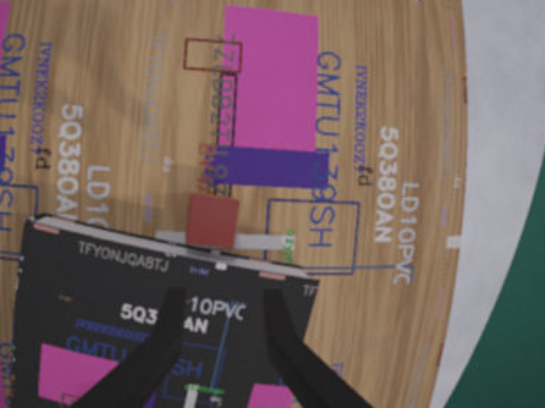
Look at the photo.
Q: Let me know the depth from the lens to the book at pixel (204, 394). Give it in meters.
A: 0.215 m
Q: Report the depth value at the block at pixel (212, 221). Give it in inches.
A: 8.4 in
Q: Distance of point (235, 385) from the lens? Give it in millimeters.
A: 218 mm
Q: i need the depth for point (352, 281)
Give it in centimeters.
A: 26.5 cm
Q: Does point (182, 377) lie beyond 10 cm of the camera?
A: yes
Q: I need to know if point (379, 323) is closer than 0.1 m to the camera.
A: no
